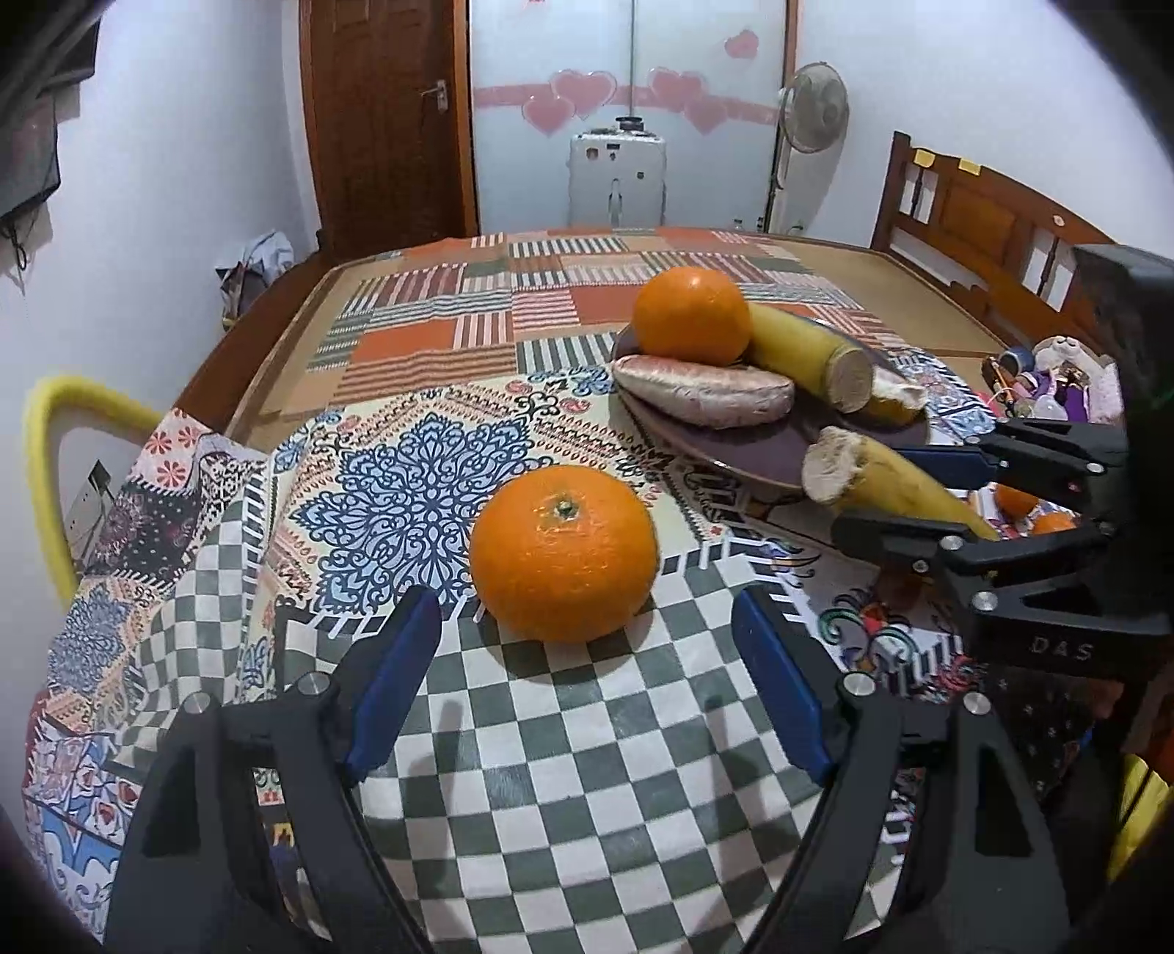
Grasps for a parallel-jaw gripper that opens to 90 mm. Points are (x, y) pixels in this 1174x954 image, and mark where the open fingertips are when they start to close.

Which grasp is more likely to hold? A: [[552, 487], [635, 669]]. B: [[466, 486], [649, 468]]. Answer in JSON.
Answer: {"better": "A", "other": "misses"}

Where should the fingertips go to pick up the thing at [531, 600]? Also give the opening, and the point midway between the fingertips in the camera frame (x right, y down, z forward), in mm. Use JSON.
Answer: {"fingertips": [[448, 583], [684, 561]], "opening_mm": 85, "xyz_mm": [-8, 35, 156]}

